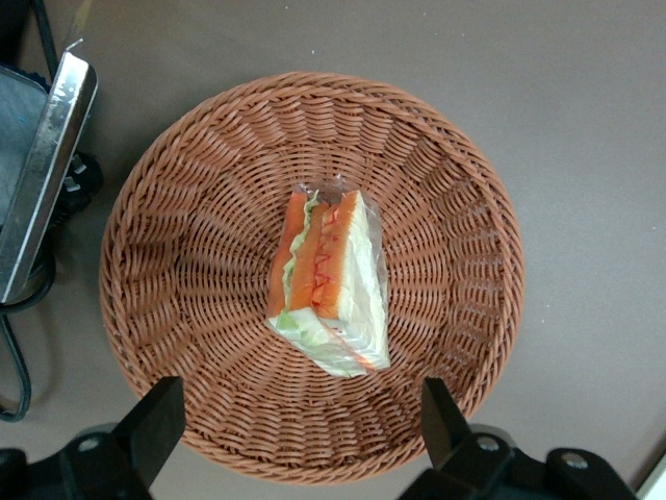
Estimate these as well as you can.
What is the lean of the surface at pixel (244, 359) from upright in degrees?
86
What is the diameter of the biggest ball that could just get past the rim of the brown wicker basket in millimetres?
272
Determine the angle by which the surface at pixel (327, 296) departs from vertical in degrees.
32
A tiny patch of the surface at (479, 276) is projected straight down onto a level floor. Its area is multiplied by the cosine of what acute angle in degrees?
62
